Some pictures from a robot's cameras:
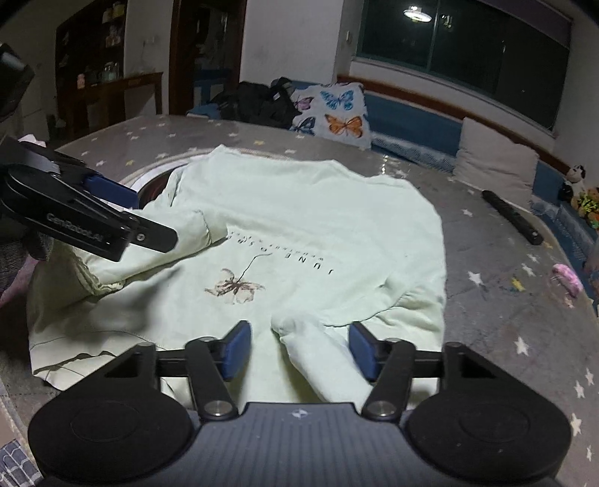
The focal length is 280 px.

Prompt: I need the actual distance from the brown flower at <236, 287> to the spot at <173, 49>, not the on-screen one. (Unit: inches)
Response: 122.3 inches

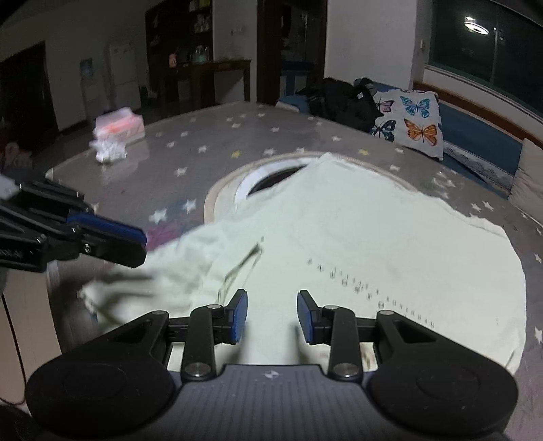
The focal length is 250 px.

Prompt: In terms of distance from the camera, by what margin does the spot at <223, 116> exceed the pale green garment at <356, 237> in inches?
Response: 14.8 inches

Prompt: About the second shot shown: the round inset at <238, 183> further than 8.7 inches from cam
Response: yes

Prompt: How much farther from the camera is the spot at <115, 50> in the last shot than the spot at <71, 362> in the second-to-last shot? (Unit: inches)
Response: 107.1 inches

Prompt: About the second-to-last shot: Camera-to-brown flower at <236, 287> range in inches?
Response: 8.2 inches

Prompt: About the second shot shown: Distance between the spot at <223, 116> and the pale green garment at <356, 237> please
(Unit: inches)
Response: 21.7 inches

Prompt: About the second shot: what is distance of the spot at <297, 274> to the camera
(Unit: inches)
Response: 8.9 inches

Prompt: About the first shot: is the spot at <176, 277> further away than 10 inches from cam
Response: no

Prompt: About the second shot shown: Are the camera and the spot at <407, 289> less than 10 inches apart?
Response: yes

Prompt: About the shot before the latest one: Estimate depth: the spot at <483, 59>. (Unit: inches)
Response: 65.1 inches

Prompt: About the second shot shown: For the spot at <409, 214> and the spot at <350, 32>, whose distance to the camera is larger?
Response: the spot at <350, 32>

